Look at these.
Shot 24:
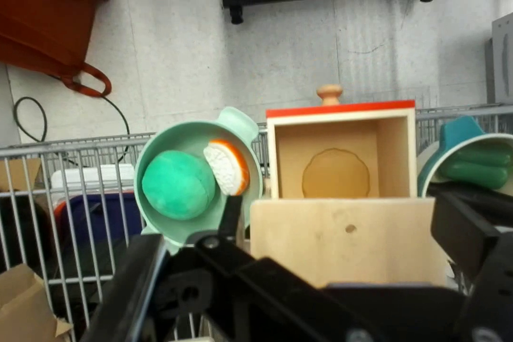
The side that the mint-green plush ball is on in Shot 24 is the left.
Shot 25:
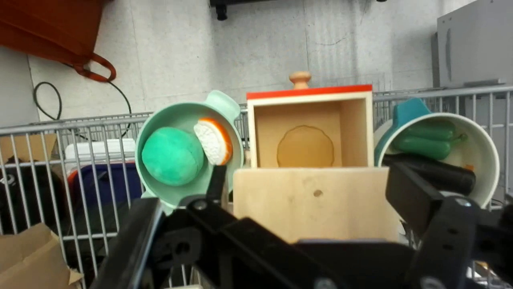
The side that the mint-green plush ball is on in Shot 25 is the left.
